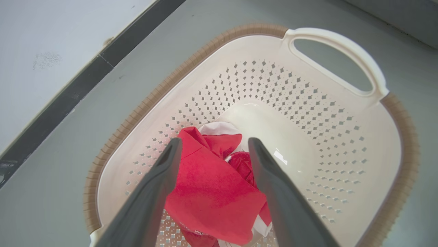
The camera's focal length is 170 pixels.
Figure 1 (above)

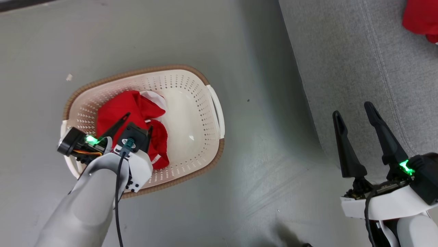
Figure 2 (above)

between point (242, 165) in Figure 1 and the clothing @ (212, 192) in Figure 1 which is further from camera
Point (242, 165) in Figure 1 is the more distant one.
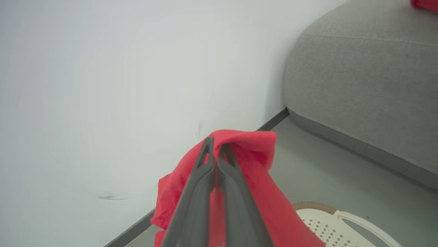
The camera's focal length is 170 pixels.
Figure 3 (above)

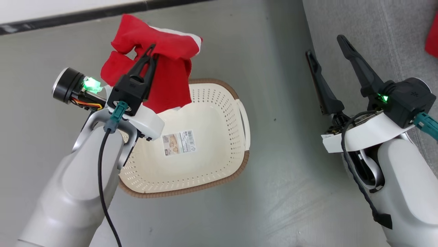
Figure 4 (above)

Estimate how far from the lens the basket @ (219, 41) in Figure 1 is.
176 mm or so.
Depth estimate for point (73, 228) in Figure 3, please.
338 mm.
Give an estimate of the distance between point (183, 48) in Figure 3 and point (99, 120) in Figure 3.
roughly 191 mm
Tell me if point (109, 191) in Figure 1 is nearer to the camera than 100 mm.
nope
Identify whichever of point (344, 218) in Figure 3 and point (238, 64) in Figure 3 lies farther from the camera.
Point (238, 64) in Figure 3, by depth.
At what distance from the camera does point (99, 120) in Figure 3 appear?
274 mm from the camera.
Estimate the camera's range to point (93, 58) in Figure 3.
The camera is 231 mm from point (93, 58) in Figure 3.
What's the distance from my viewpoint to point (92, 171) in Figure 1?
154 mm from the camera.
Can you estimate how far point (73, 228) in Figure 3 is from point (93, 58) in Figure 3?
Estimated: 361 mm.
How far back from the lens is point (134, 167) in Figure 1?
Somewhere near 208 mm.
